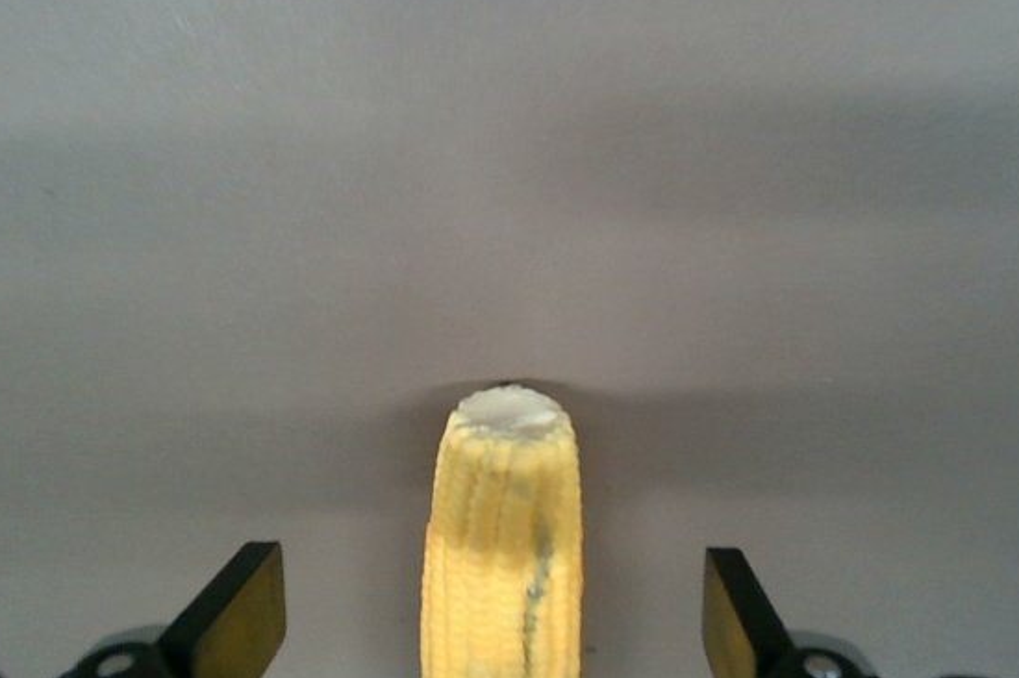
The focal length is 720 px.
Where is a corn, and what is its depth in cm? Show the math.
Location: (503, 567)
Edges: (425, 565), (580, 565)
Size in the image = 580 − 425 = 155 px
Actual size ≈ 4.4 cm
Distance = focal length × actual size ÷ size in the image = 720 × 4.4 ÷ 155 = 20.4 cm
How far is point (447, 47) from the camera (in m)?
0.19
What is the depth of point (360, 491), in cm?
23.2
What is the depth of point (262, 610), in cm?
13.9
